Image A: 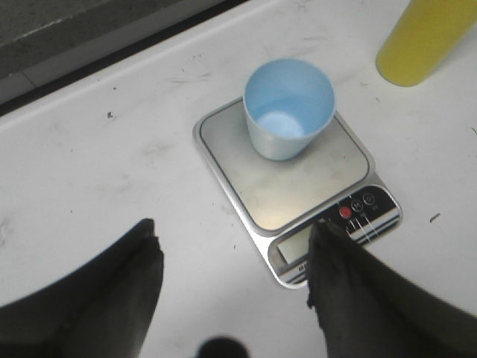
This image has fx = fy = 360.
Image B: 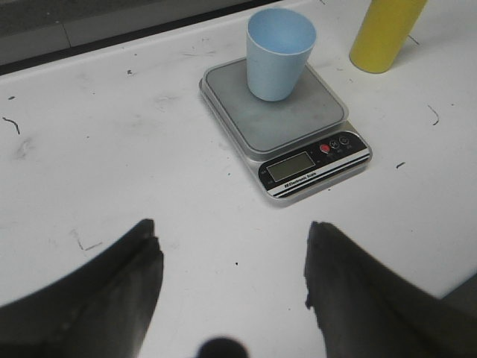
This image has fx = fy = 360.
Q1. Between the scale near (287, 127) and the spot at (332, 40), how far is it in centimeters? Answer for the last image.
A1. 23.2 centimeters

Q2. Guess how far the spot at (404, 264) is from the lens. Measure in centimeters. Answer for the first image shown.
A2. 37.0 centimeters

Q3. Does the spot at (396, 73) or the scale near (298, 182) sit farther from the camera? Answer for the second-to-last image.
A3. The spot at (396, 73)

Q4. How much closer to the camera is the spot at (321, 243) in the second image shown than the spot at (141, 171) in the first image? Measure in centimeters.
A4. 29.1 centimeters

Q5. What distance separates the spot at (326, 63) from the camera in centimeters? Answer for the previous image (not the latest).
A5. 45.2 centimeters

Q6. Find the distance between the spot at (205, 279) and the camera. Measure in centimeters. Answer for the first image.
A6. 36.2 centimeters

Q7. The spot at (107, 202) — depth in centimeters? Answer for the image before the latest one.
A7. 38.6 centimeters

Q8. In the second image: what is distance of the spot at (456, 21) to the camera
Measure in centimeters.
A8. 63.6 centimeters

